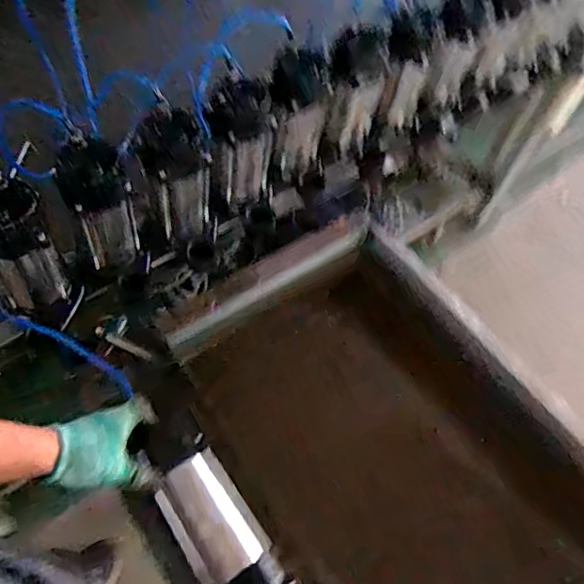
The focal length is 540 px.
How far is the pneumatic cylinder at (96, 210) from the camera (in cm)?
81.3
